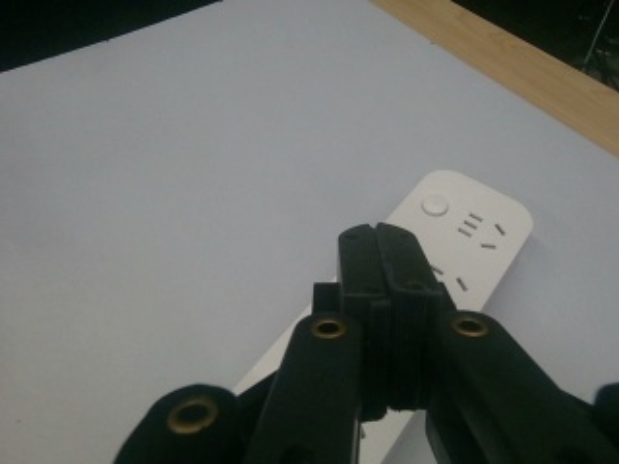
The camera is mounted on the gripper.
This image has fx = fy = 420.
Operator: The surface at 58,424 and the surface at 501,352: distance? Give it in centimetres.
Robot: roughly 22.6 cm
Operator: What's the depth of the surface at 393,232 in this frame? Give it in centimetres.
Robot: About 10.8 cm.
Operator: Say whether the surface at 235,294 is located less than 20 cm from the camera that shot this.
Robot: Nope
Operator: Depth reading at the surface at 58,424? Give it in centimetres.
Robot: The surface at 58,424 sits about 21.1 cm away.
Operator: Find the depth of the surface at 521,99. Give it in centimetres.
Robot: 33.1 cm or so.
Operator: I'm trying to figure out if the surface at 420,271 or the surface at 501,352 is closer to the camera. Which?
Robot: Closer: the surface at 501,352
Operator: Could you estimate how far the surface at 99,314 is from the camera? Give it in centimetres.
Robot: Approximately 24.6 cm.
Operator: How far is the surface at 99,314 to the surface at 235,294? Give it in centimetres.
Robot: Close to 7.8 cm.
